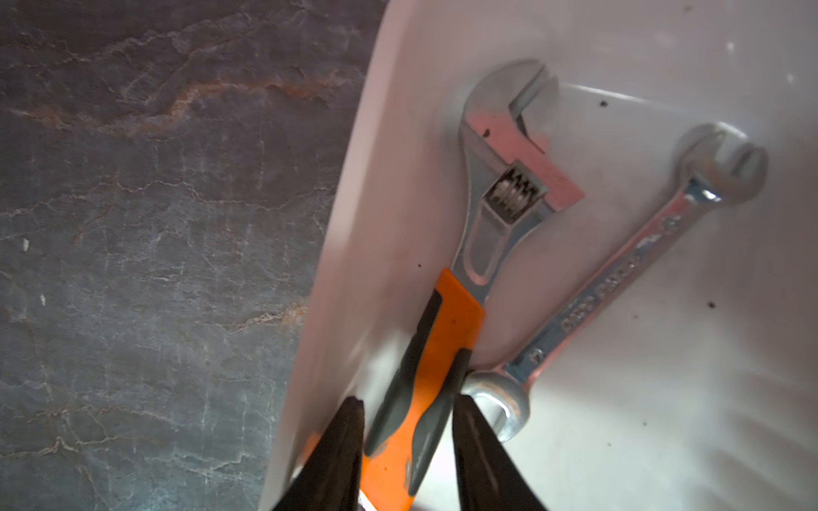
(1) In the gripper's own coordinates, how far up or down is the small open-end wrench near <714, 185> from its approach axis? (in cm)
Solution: Up: 6.1 cm.
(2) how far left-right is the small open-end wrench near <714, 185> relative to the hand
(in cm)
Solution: Right: 11.6 cm.
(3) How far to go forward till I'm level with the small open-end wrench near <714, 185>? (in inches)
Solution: About 1.8 in.
